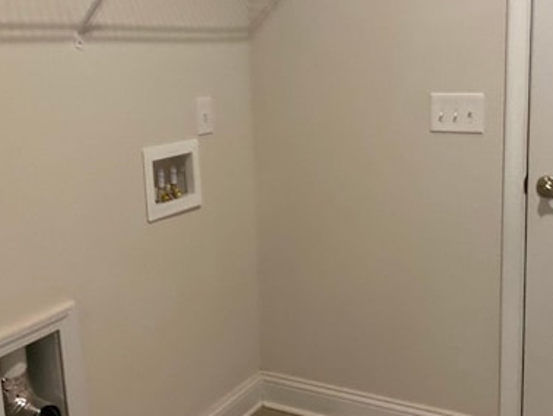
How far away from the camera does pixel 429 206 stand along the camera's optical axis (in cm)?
219

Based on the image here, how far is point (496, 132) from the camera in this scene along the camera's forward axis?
2025mm

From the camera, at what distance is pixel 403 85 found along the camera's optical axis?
2.14 metres

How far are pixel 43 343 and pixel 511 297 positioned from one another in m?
1.39

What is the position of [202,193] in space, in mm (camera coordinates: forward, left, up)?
(2249, 250, 51)

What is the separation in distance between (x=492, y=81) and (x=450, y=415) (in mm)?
1133

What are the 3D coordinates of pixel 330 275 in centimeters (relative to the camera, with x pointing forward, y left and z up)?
(243, -20, -24)

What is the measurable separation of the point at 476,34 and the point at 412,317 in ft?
3.18

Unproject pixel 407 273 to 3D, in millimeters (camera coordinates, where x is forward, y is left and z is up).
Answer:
(2276, -447, -221)

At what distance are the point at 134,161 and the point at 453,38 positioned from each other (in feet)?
3.42

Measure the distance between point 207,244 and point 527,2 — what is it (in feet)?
4.20

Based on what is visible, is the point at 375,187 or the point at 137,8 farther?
the point at 375,187

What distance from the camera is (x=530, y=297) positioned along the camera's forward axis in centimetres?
209

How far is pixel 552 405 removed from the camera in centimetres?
213

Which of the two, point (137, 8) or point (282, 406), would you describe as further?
point (282, 406)

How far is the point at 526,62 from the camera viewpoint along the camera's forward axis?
1.93 metres

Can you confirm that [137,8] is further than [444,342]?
No

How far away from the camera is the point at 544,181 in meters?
1.97

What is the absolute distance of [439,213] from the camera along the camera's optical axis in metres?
2.17

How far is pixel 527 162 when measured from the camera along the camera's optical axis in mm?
2004

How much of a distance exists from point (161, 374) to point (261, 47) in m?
1.17
